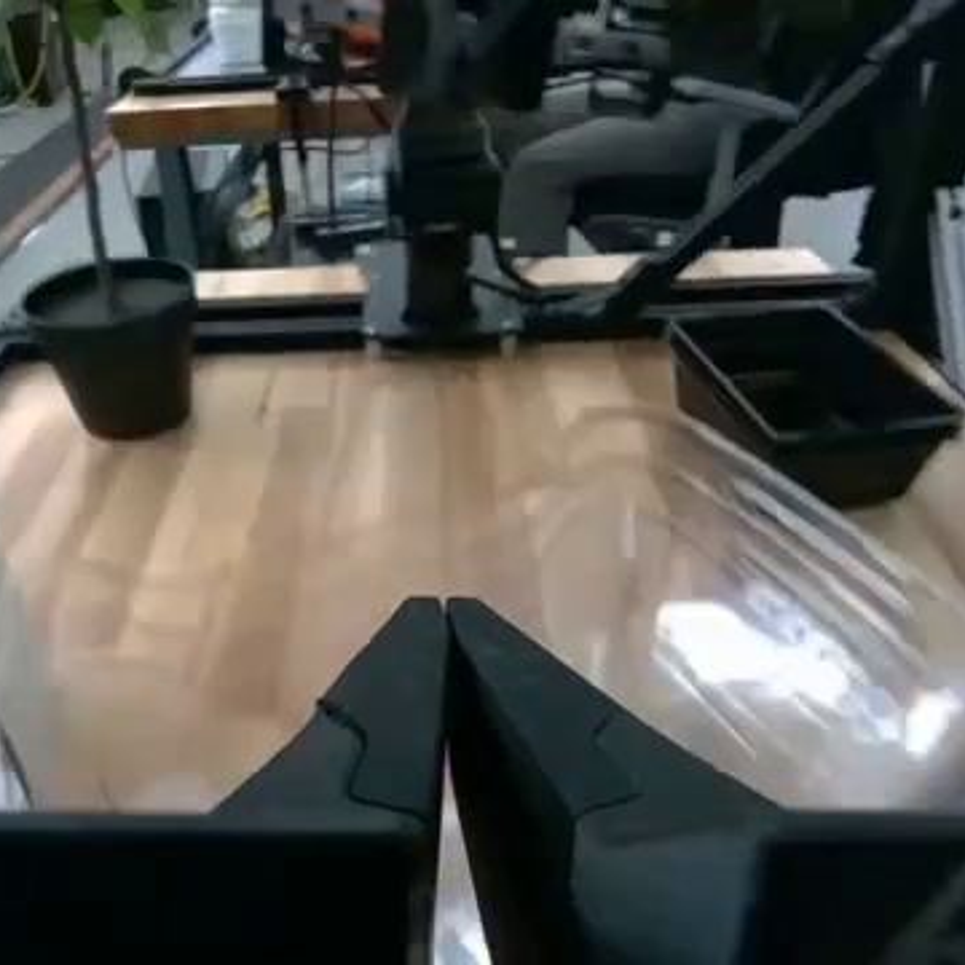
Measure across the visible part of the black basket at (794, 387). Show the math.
True span ≈ 17.4 cm
Edge pixels: (694, 319), (922, 465)
Apparent span = √((922 - 694)² + (465 - 319)²) = 271 px
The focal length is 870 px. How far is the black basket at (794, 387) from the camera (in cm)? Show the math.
Distance from the camera = focal length · true span / apparent span = 870 · 17.4 / 271 = 55.9 cm
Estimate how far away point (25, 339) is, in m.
0.743
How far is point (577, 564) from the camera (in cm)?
49.5
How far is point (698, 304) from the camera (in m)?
0.722
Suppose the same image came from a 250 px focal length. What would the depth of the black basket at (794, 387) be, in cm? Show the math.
Distance from the camera = focal length · true span / apparent span = 250 · 17.4 / 271 = 16.1 cm
